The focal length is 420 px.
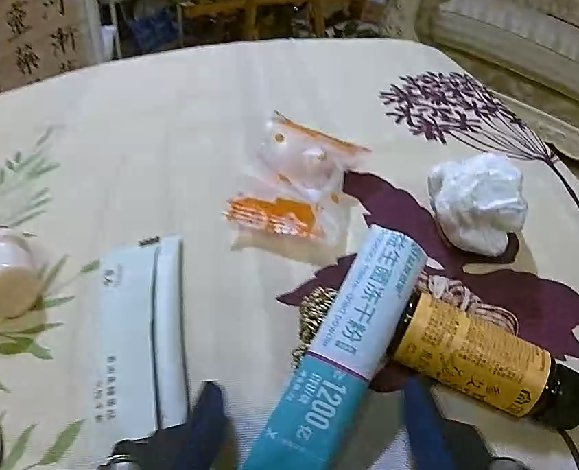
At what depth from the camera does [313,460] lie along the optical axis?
10.1 cm

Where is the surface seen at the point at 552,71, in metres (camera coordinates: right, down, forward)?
(0.866, -0.582, 1.144)

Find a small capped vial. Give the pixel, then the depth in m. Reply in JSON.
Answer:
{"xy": [9, 277], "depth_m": 0.138}

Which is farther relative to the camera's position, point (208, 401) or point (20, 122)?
point (20, 122)

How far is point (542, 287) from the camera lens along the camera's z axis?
0.155 m

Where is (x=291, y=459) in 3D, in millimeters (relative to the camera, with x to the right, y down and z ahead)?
(0, 59, 101)

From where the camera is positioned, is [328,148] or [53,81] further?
[53,81]

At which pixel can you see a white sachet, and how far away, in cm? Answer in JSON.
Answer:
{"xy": [140, 333], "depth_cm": 13.2}

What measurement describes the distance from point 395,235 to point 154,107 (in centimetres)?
20.3

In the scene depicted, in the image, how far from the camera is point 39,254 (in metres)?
0.171

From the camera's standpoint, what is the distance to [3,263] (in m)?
0.139

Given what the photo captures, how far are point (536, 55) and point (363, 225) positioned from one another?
1390 mm

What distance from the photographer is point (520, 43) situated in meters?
1.162

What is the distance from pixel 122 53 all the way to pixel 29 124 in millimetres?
1120

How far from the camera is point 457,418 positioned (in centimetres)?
11.7

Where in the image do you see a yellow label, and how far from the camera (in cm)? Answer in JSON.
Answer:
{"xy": [486, 360], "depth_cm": 11.0}

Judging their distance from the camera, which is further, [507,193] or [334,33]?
[334,33]

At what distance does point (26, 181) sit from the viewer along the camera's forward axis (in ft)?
0.696

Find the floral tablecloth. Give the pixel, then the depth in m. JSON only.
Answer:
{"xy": [142, 127], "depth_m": 0.244}

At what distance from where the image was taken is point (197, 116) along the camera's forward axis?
252 millimetres

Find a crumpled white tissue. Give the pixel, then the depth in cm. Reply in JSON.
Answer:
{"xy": [476, 202], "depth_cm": 14.6}

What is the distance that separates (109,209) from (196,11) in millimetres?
1009
